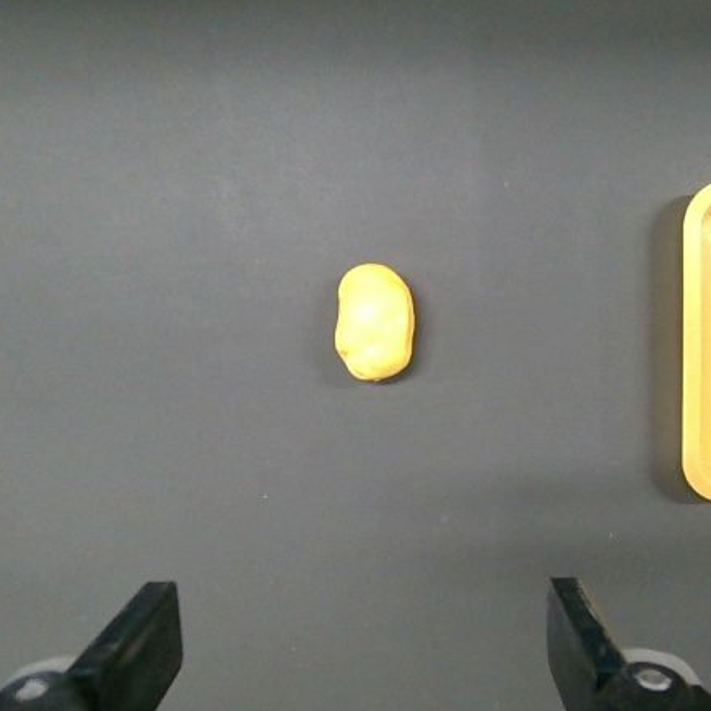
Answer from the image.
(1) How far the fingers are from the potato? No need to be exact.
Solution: 352mm
